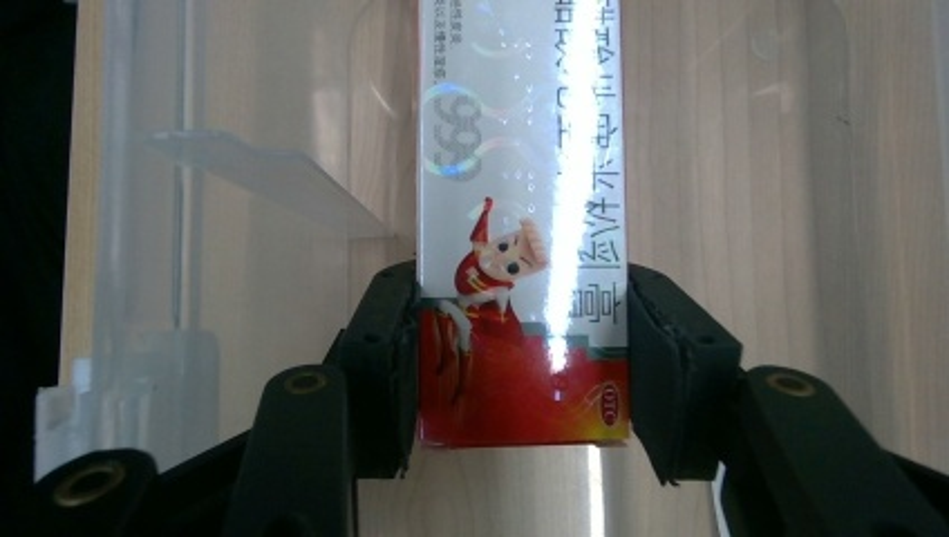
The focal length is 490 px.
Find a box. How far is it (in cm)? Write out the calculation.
Position in the image: (522, 195)
Opposite edges: (419, 223), (625, 223)
Span in the image = 625 - 419 = 206 px
Real span: about 4.0 cm
Distance = focal length * real span / span in the image = 490 * 4.0 / 206 = 9.5 cm
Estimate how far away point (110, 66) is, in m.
0.169
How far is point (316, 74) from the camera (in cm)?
16.5
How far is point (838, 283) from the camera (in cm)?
16.3
